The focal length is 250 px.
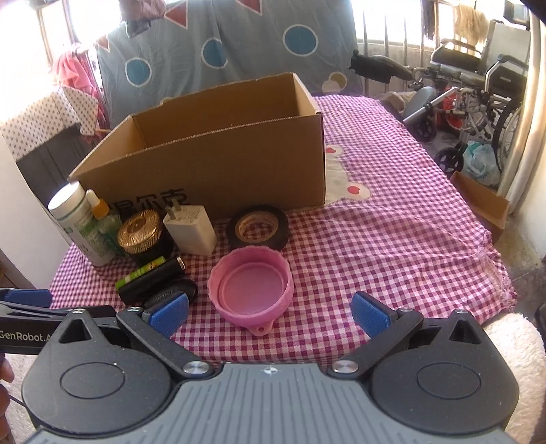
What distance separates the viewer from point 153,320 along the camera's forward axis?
8.5 cm

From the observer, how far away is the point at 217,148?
22.2 cm

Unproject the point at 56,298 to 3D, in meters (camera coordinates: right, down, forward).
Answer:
(-0.284, 0.087, 0.239)

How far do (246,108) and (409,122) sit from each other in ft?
2.49

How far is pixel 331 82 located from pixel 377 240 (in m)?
1.48

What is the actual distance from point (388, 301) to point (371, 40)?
166.0 cm

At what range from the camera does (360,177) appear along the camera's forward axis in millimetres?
304

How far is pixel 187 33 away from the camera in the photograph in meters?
1.10

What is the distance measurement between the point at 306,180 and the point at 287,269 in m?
0.10

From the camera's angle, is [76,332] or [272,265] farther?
[272,265]

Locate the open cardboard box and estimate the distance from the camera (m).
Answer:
[221, 164], 0.236 m

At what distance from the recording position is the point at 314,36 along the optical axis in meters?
1.14

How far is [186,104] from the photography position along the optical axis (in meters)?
0.37

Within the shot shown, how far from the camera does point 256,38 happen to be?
115.6 cm

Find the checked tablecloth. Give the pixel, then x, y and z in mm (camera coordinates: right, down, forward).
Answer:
[391,239], at (119, 6, 230)

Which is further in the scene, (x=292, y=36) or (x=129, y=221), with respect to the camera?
(x=292, y=36)

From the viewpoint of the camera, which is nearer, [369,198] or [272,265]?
[272,265]

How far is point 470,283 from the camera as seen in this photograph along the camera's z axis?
0.18 metres

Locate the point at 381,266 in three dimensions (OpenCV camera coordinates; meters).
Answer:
(0.097, 0.030, 0.209)
